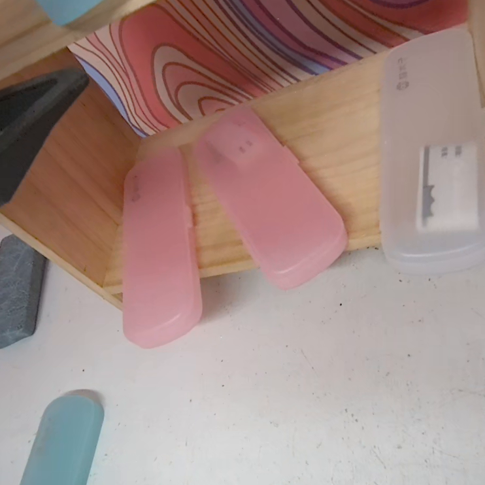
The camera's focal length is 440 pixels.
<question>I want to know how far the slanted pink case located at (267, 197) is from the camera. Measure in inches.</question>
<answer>15.3 in</answer>
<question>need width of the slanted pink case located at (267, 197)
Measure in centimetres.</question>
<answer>7.6 cm</answer>
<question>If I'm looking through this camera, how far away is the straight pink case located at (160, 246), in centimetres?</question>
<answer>42.4 cm</answer>
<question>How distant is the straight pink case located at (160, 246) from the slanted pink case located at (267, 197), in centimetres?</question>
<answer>11.4 cm</answer>
